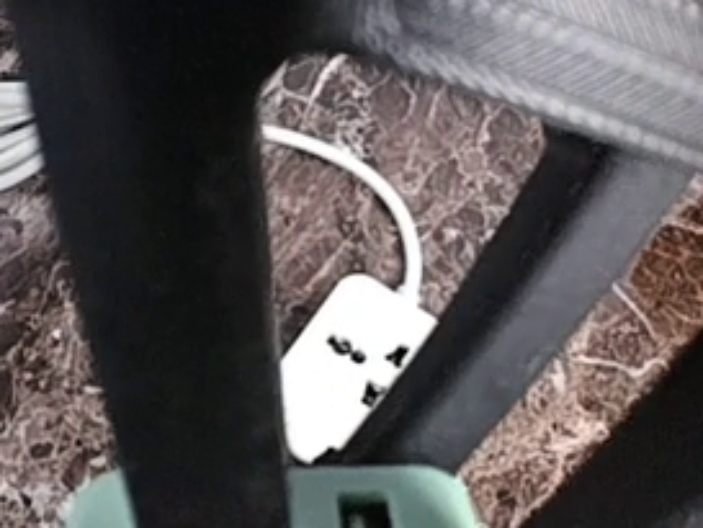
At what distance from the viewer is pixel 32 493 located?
335 millimetres

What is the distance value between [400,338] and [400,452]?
25.2cm

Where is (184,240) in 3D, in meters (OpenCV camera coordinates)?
(-0.008, -0.001, 0.041)

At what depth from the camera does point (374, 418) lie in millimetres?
99

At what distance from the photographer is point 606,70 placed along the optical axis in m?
0.041

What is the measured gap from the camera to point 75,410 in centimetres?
35.1

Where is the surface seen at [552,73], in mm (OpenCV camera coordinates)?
(10, -9, 41)

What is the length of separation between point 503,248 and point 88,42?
0.222 ft

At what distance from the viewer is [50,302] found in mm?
371

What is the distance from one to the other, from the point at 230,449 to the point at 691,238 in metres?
0.405

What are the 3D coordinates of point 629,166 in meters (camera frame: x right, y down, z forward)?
(0.030, -0.010, 0.090)

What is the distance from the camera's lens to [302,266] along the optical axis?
38.8 cm

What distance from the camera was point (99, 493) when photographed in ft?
0.272

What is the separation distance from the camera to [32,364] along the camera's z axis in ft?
1.174

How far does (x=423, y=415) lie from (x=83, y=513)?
0.122 feet

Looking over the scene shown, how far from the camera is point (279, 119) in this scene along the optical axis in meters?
0.419

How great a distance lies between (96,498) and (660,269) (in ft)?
1.199

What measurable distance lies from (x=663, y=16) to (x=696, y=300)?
389 mm
